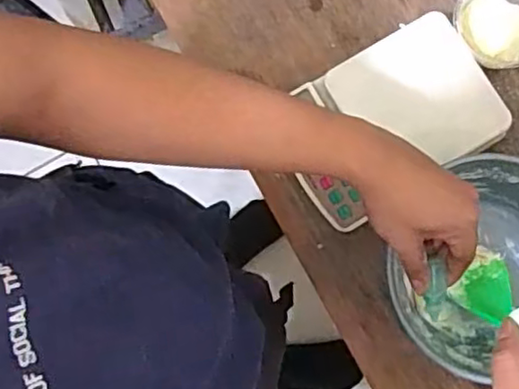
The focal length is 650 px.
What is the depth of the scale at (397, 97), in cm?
68.7
